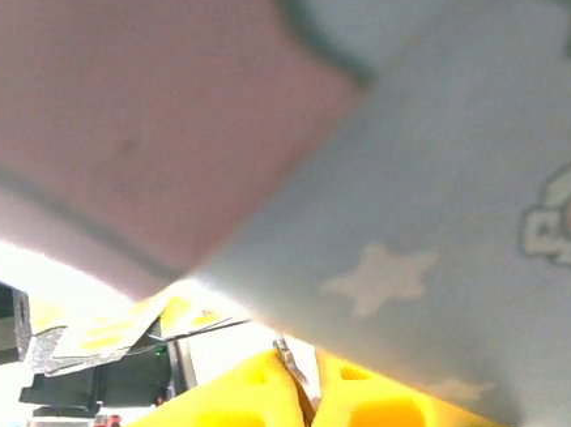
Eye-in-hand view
Prompt: What's the as-the-crow-flies distance from the spot at 16,105 to the spot at 34,395, in m? Return JSON.
Response: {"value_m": 0.497}

Prompt: What's the as-the-crow-flies distance from the spot at 67,400 to the spot at 426,264, in m? Return JSON.
Response: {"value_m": 0.501}

Prompt: What's the as-the-crow-flies distance from the spot at 68,388 to the spot at 209,397, in m? Return JSON.
Response: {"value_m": 0.468}

Prompt: Camera distance of the spot at 254,370, in m? Return JSON.
Response: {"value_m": 0.083}

Prompt: Depth-wise, which is further back, the spot at 426,264 or the spot at 34,395? Return JSON.
Response: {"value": "spot at 34,395"}

Prompt: What depth does the camera see the spot at 67,400 at, in m? Return JSON.
Response: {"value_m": 0.480}

Prompt: Is the spot at 209,397 nearer the camera than the spot at 16,105, or is it the reverse? Return JSON.
Response: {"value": "spot at 16,105"}

Prompt: Estimate the distance between the camera and the spot at 68,388. Report lengths in m. Return JSON.
Response: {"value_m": 0.482}

